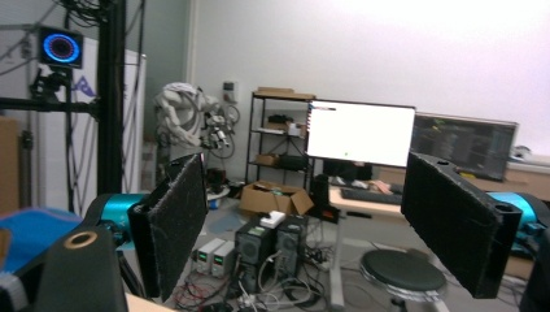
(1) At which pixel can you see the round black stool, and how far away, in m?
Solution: 404,273, 1.08 metres
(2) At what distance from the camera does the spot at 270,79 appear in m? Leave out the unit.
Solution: 3.43
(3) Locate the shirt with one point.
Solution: No shirt in view.
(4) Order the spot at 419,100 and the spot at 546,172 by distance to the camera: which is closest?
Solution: spot at 546,172
